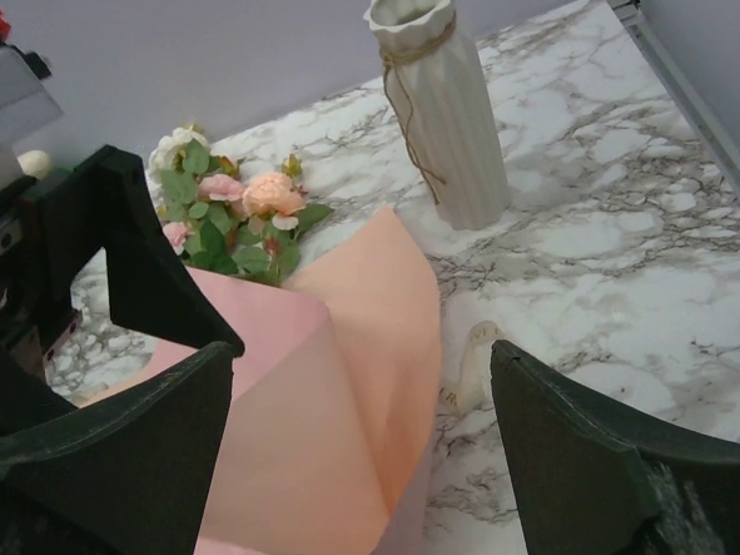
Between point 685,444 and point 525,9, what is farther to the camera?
point 525,9

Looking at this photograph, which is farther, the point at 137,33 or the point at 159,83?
the point at 159,83

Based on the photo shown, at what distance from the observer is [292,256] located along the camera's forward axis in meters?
0.591

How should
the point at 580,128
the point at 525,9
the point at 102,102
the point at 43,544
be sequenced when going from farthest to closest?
the point at 102,102
the point at 525,9
the point at 580,128
the point at 43,544

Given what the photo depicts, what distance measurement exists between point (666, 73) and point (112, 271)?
2.012 feet

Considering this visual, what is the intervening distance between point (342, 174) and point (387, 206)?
97 mm

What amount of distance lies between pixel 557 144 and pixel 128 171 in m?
0.464

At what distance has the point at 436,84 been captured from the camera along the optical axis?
1.251ft

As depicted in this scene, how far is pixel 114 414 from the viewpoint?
0.299 feet

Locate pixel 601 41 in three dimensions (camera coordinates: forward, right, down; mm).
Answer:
(607, 288, -293)

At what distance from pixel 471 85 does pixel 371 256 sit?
0.742 ft

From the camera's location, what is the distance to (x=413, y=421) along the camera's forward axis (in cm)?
43.6

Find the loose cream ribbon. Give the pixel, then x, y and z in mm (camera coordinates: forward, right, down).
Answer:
(476, 366), at (450, 98, 82)

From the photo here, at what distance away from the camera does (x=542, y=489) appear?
0.330ft

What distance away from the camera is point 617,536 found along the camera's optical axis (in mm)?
68

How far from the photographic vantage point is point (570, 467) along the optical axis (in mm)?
86

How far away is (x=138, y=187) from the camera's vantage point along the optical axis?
0.237 metres

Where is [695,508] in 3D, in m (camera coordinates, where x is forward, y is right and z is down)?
(0.052, 0.036, 0.025)
